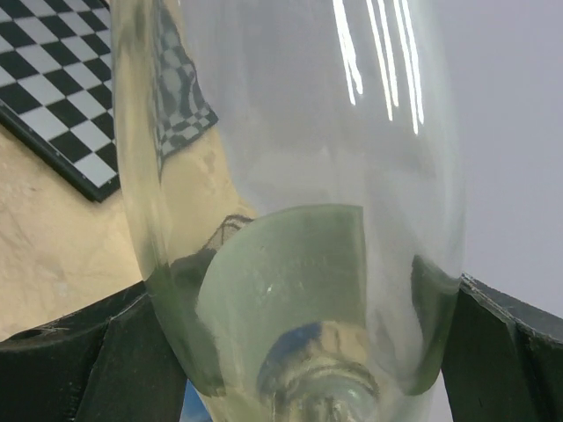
depth of the surface at (x=58, y=180)
46.1 cm

I want to know how far the surface at (x=10, y=275) is from the surface at (x=179, y=378).
33.7 cm

What distance separates the surface at (x=43, y=230) from the camera?
42.1 cm

i need the depth for the surface at (x=505, y=203)
54.2 cm

Distance of the surface at (x=32, y=209) from the lens?
42.3 cm

What is the depth value of the surface at (x=457, y=284)?
11.1 cm

